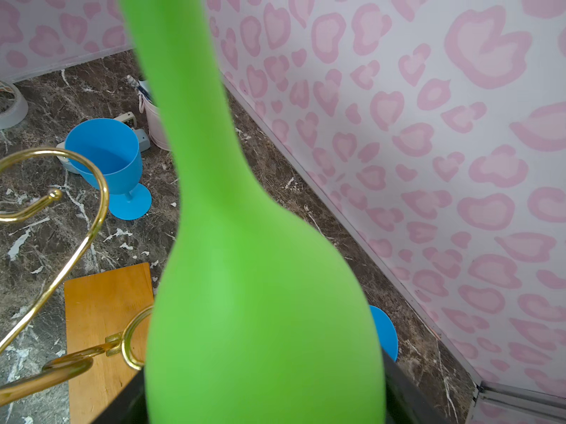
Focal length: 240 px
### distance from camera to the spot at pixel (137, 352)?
The spot at pixel (137, 352) appears at a camera distance of 82 millimetres.

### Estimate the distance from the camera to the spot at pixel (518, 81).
The camera depth at the spot at pixel (518, 81) is 322 millimetres.

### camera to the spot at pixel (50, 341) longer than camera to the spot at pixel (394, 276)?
no

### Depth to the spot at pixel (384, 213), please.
The distance between the lens and the spot at pixel (384, 213) is 554 millimetres.

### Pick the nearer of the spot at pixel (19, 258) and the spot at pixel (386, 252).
Of the spot at pixel (19, 258) and the spot at pixel (386, 252), the lower depth value goes to the spot at pixel (19, 258).

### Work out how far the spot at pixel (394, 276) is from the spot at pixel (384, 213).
Between the spot at pixel (394, 276) and the spot at pixel (384, 213), the distance is 169 millimetres.

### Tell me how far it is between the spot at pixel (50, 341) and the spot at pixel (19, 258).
Taking depth into account, the spot at pixel (50, 341) and the spot at pixel (19, 258) are 133 millimetres apart.

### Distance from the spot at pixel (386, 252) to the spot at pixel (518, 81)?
A string stretched from the spot at pixel (518, 81) to the spot at pixel (386, 252) would measure 383 millimetres.

